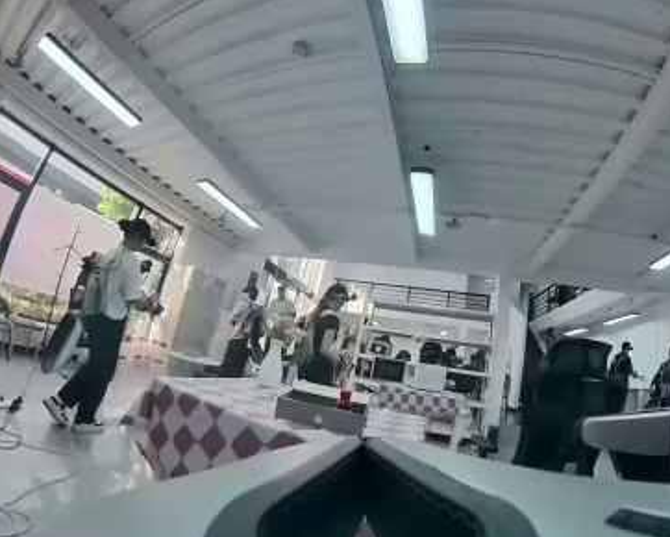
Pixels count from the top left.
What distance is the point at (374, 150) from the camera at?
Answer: 2.71 m.
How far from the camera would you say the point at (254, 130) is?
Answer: 2.78 m.
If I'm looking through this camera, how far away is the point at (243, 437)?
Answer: 0.61 m.
